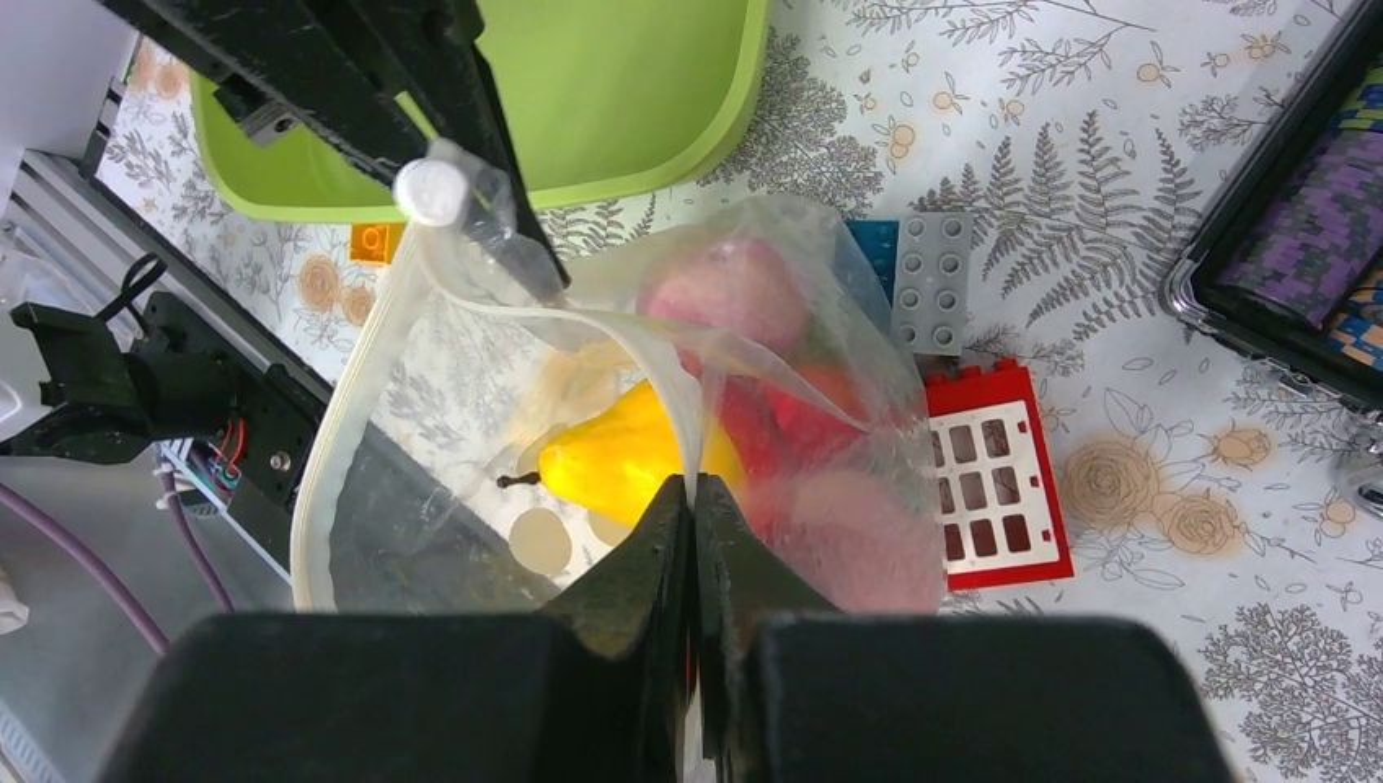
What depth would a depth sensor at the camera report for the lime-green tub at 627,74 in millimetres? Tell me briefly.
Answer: Depth: 402 mm.
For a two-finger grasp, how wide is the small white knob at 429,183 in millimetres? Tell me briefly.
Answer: That'd be about 17 mm.
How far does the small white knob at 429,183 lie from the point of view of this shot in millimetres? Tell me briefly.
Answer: 169 mm.
